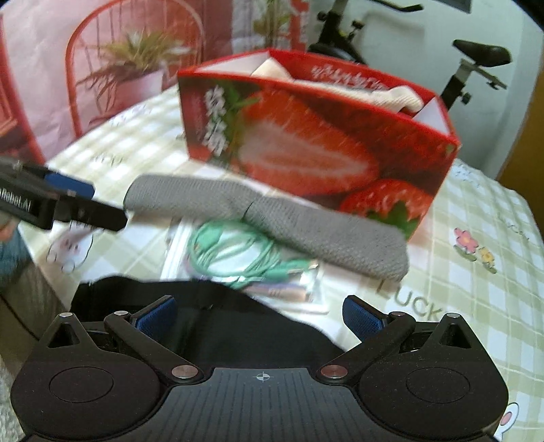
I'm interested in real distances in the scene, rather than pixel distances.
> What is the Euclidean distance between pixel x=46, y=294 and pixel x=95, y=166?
23.3 centimetres.
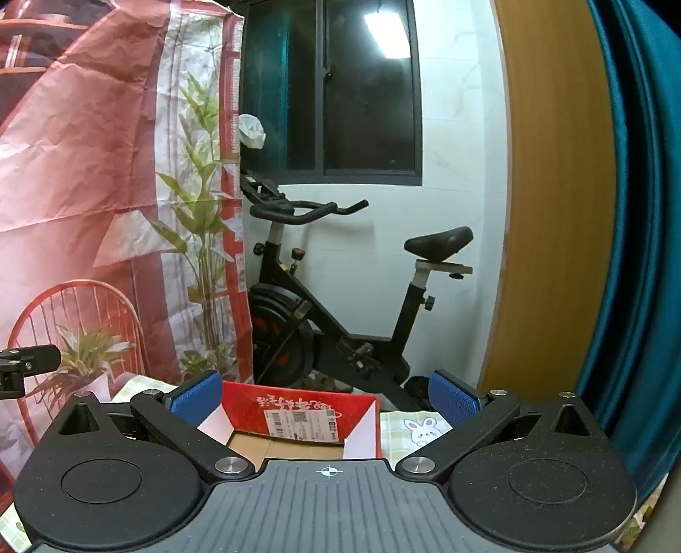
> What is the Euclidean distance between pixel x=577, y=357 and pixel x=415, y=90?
128.2 centimetres.
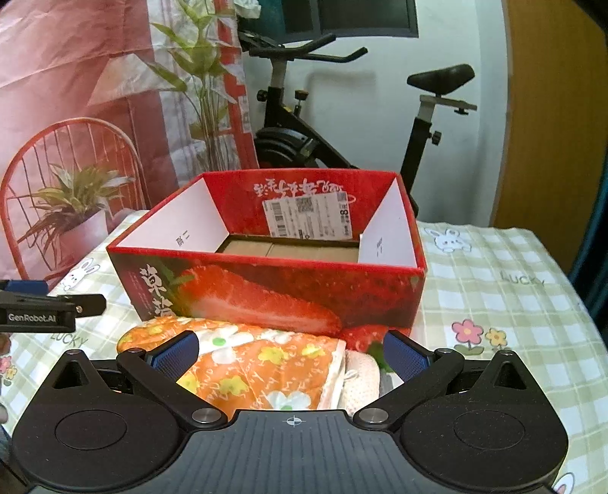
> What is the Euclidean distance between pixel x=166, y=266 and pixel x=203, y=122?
75.9 centimetres.
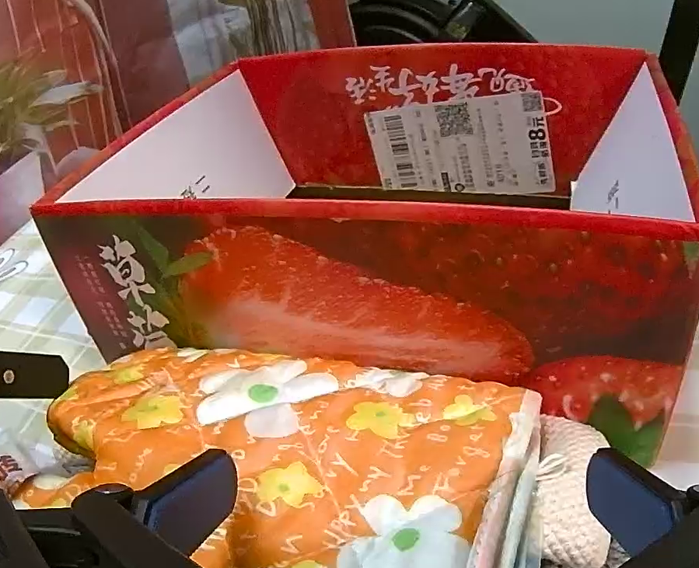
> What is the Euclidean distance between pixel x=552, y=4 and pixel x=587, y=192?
104.3 centimetres.
